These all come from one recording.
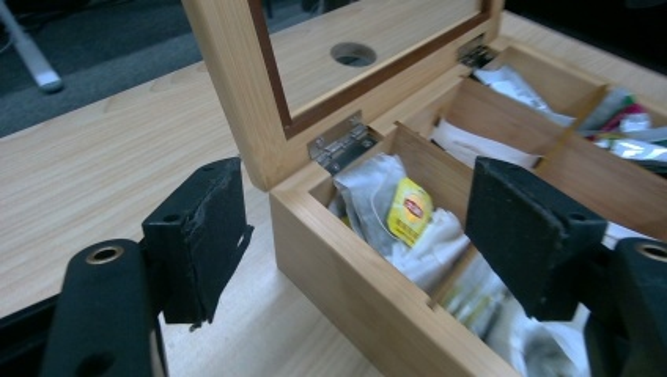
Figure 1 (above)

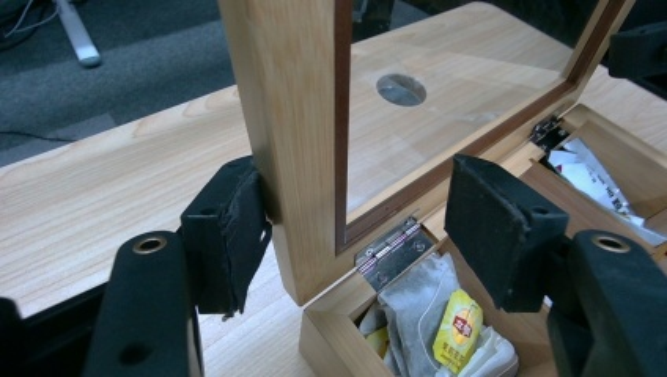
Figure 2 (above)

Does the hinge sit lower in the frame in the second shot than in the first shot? yes
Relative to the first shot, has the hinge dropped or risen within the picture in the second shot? dropped
